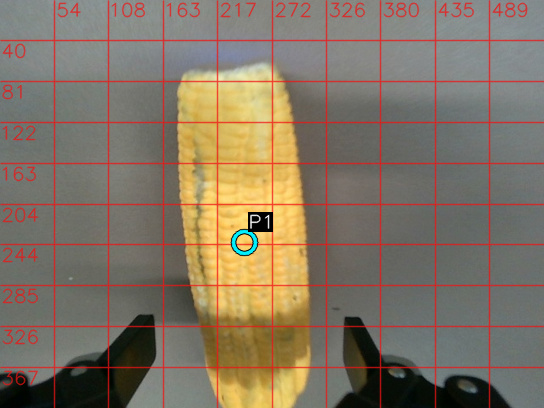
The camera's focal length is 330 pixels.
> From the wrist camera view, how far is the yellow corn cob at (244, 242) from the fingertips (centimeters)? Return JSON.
{"estimate_cm": 6.3}
